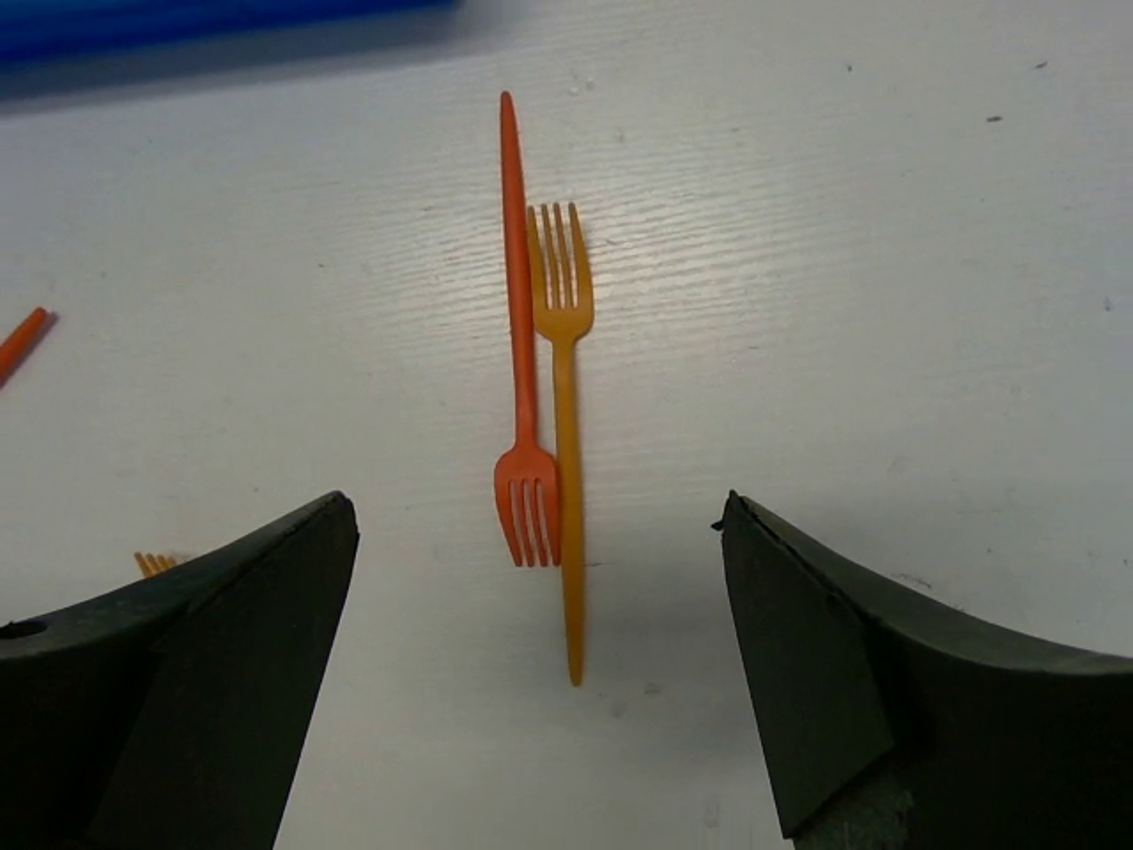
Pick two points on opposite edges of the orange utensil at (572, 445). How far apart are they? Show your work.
Actual size ≈ 15.1 cm
Opposite edges: (556, 204), (584, 610)
Size in pixels = √((584 - 556)² + (610 - 204)²) = 407 px
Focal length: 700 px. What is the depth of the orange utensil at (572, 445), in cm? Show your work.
Distance = focal length · actual size / size in pixels = 700 · 15.1 / 407 = 26.0 cm
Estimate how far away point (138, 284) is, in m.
0.283
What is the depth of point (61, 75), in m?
0.282
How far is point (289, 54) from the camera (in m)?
0.268
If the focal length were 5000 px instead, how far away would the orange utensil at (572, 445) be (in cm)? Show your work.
Distance = focal length · actual size / size in pixels = 5000 · 15.1 / 407 = 185.5 cm
